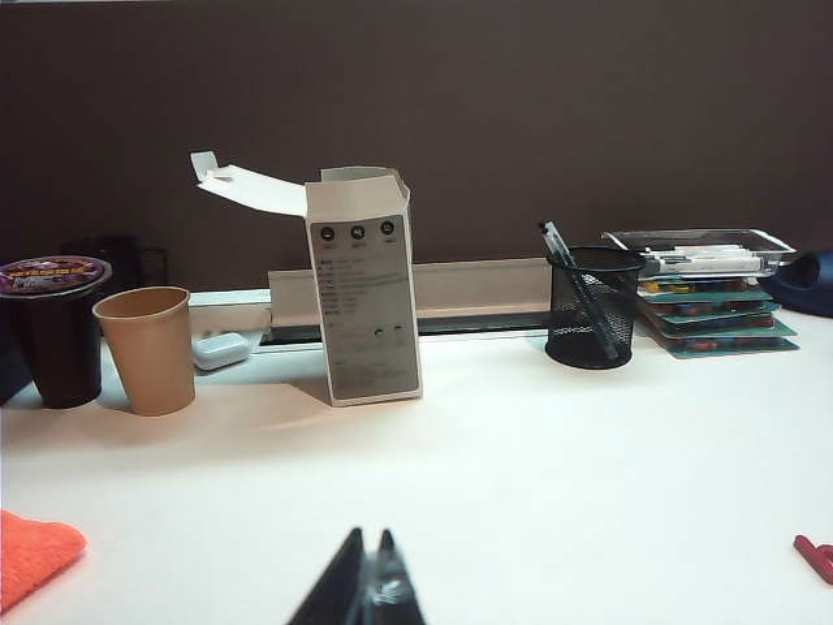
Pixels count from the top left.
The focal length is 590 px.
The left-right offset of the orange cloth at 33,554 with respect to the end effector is 0.214 m left.
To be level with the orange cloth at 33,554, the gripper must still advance 0.158 m.
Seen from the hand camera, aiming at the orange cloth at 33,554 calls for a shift down.
